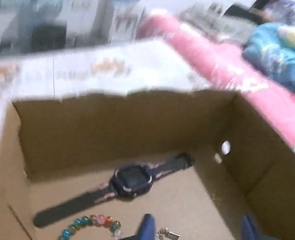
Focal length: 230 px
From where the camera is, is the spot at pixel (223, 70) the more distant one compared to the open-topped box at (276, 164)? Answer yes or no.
Yes
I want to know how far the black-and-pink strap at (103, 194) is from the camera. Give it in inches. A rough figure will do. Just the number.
11
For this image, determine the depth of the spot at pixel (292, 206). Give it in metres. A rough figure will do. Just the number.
0.22
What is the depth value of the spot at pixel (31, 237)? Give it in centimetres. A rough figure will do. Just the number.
19
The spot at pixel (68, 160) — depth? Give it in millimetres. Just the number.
279
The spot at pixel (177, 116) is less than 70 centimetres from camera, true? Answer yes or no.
Yes
